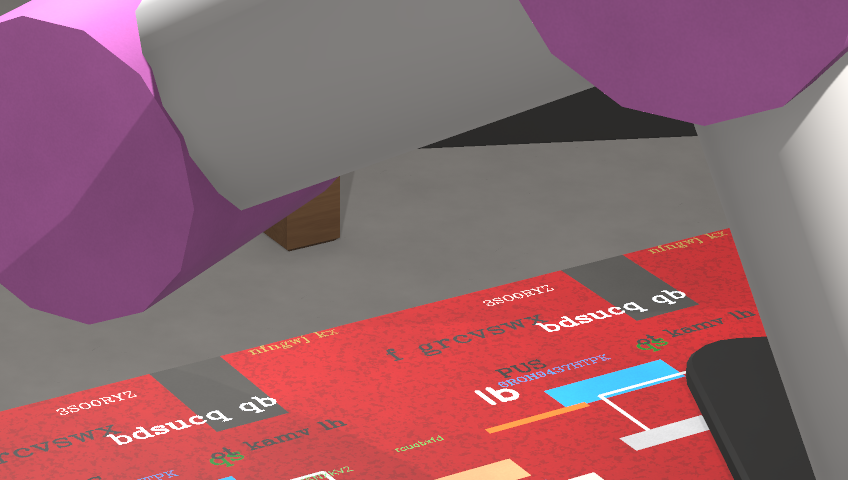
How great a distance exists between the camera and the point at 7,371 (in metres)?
2.796

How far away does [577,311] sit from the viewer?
142.1cm

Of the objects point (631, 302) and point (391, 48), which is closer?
point (391, 48)

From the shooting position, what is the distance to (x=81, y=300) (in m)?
1.080

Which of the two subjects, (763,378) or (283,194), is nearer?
(283,194)

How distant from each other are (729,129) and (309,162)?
0.188 metres

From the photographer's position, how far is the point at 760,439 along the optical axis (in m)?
1.297

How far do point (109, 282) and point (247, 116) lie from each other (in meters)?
0.092

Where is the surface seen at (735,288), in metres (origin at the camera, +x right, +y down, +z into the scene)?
(0.134, 0.021, 1.444)

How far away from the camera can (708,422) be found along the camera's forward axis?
1.322m

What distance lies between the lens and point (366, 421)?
132.7cm

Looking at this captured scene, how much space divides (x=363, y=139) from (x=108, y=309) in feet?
0.422

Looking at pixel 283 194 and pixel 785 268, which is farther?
pixel 283 194

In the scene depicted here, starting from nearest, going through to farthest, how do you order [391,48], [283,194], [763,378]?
[391,48] < [283,194] < [763,378]

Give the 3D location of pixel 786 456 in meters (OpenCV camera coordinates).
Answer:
(0.139, 0.083, 1.285)

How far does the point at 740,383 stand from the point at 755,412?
2.5 cm

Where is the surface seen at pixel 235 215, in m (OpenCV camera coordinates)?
(-0.060, -0.008, 1.073)

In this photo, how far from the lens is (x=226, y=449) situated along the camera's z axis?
1304 millimetres

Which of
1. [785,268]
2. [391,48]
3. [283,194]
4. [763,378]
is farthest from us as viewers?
[763,378]

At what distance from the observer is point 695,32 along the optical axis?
2.754ft

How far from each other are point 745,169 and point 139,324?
6.691ft

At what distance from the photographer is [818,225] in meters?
0.861
